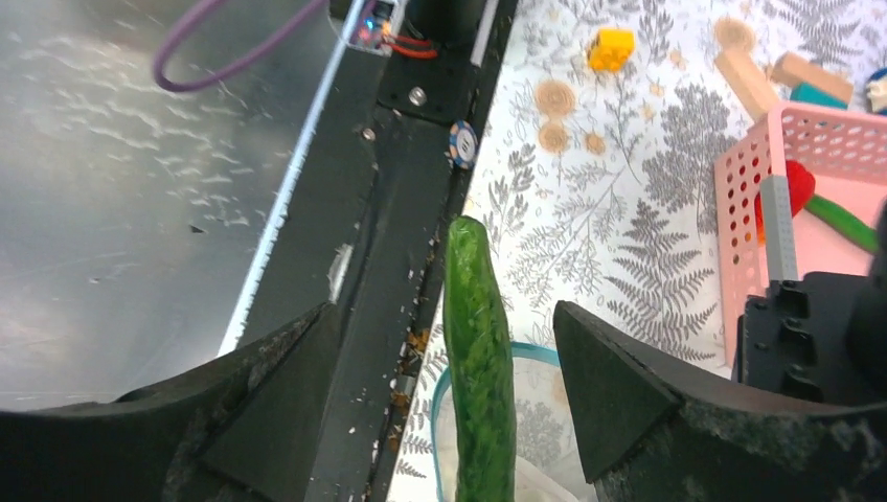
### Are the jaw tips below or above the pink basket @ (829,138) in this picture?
below

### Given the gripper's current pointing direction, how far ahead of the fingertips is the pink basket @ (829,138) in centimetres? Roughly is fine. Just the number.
23

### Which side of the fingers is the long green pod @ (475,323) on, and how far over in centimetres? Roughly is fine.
right 1

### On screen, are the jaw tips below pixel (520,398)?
no

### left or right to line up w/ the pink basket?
right

